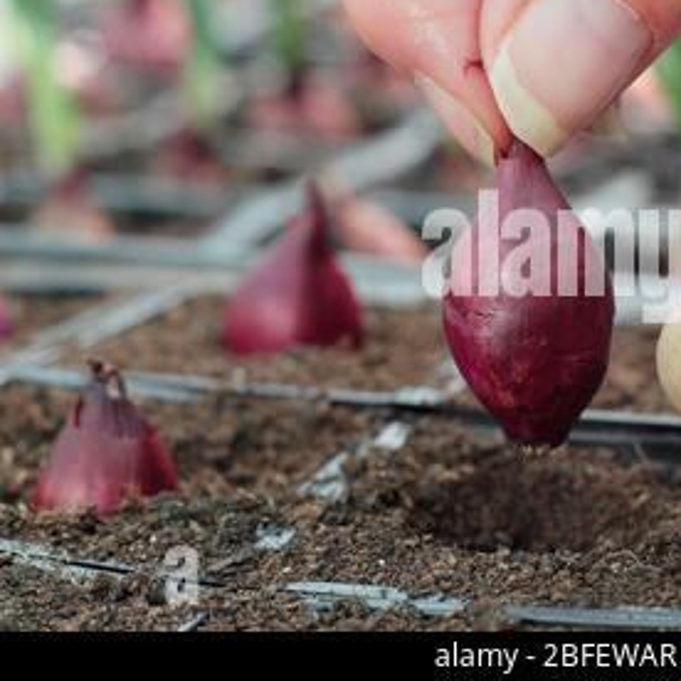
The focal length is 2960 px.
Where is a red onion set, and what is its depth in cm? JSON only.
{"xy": [526, 321], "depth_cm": 34.1}
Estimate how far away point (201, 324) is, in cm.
46.6
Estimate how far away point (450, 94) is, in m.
0.35
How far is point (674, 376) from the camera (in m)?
0.35
